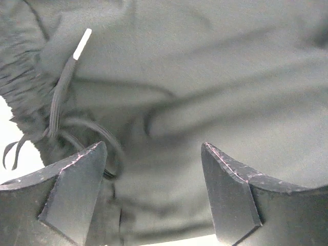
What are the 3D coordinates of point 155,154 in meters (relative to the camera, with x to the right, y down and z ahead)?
(-0.005, 0.031, 0.213)

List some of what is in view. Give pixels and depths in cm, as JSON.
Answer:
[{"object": "white-tipped drawstring", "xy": [82, 44], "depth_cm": 16.5}, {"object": "fabric", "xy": [205, 77], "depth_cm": 19.3}]

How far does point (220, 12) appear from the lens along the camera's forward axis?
0.579 feet

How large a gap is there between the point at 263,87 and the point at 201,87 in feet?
0.222

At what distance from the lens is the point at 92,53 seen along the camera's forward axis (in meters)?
0.169

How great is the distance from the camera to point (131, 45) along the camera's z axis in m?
0.172

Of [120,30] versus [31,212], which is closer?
[31,212]

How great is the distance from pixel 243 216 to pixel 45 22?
18.8 centimetres

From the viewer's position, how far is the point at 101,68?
17.4 cm

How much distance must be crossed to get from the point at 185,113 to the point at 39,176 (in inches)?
5.76

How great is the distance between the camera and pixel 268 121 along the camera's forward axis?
0.222m

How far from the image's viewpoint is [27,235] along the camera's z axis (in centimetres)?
6.8

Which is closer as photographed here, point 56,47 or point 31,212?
point 31,212

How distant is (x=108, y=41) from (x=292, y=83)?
19.1cm

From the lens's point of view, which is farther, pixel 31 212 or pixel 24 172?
pixel 24 172

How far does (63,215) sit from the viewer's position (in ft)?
0.285

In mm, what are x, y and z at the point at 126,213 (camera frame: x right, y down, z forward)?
(-39, 103, 232)

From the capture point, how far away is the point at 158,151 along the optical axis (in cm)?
21.2
